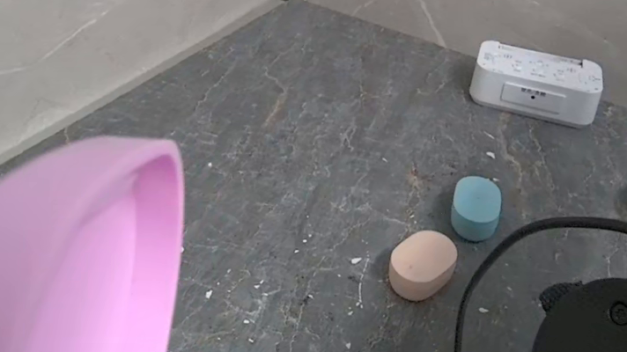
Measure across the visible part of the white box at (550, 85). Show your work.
Actual size: about 13.5 cm
Edges: (475, 69), (599, 97)
Size in pixels = sqrt((599 - 475)^2 + (97 - 69)^2) = 127 px
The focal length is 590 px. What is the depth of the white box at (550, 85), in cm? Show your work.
Depth = focal length * actual size / size in pixels = 590 * 13.5 / 127 = 62.7 cm
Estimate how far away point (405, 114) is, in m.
0.672
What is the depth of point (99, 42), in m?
0.676
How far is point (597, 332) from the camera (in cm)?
16.0
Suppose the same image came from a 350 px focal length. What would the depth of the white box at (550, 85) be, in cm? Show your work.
Depth = focal length * actual size / size in pixels = 350 * 13.5 / 127 = 37.2 cm
